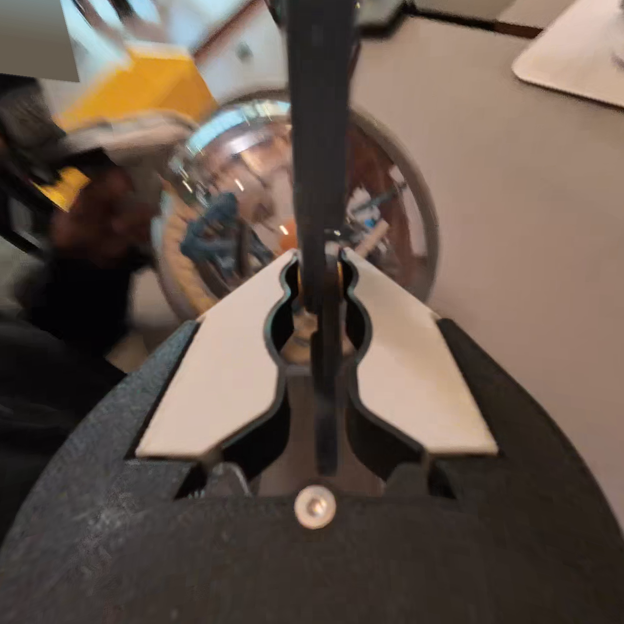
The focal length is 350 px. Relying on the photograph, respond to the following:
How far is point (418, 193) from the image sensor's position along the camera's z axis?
19.9 cm

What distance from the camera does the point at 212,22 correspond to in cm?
70.0

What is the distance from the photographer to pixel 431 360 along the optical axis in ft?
0.27

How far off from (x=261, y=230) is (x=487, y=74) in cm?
36.9

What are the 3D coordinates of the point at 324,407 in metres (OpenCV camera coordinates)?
(0.006, 0.039, 0.149)

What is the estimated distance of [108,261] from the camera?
0.34 meters

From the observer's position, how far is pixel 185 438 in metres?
0.07

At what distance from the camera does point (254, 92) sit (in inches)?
7.98

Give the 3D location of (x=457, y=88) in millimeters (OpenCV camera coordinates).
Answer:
(173, -265, 386)

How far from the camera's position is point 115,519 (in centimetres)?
5.8

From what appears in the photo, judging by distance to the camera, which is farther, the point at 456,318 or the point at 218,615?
the point at 456,318

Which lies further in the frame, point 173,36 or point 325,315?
point 173,36

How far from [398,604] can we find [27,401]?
0.36m

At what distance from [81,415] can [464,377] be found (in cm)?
35.8

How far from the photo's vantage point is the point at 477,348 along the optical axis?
0.09 meters

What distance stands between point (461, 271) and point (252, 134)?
8.31 inches

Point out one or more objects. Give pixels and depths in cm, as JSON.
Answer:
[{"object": "ball", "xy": [234, 194], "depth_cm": 20.2}, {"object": "scissors", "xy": [319, 49], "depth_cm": 5.9}, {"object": "yellow bin", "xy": [135, 90], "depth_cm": 62.7}]

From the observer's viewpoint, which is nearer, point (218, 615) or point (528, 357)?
point (218, 615)
